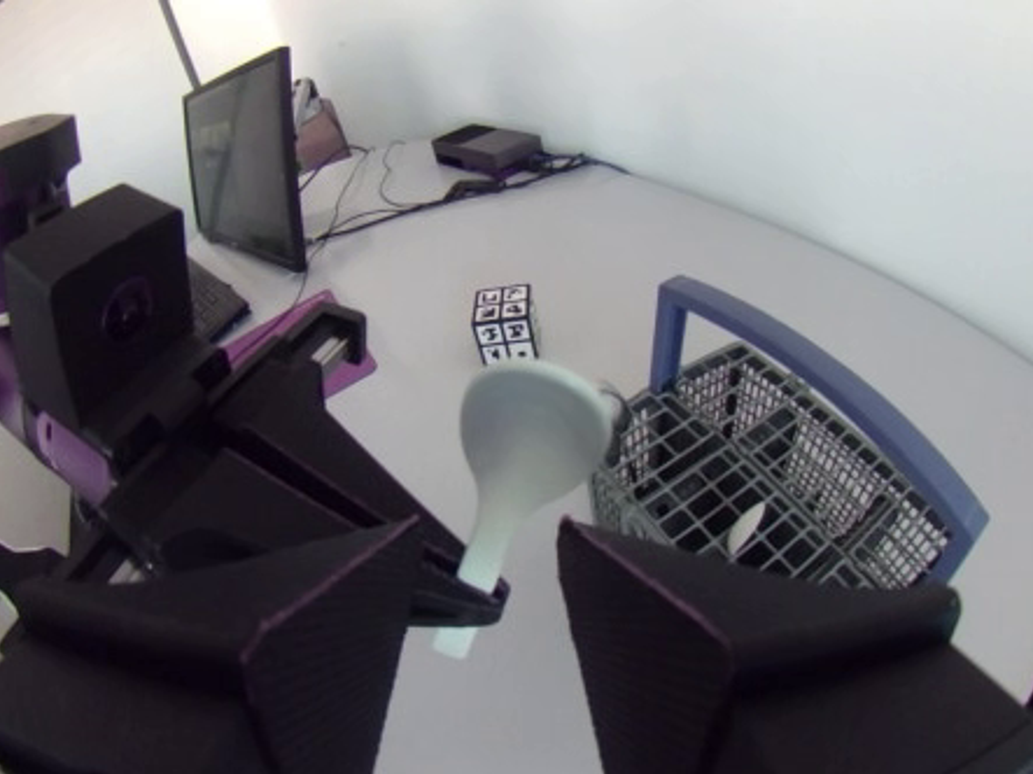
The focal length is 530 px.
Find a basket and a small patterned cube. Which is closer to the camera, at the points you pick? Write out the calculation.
Basket: at (759, 430), depth ≈ 29.8 cm
Small patterned cube: at (504, 318), depth ≈ 53.2 cm
Compare the depths: 29.8 < 53.2
Closer: basket
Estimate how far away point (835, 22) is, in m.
0.40
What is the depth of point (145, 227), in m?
0.10
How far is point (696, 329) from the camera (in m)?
0.54
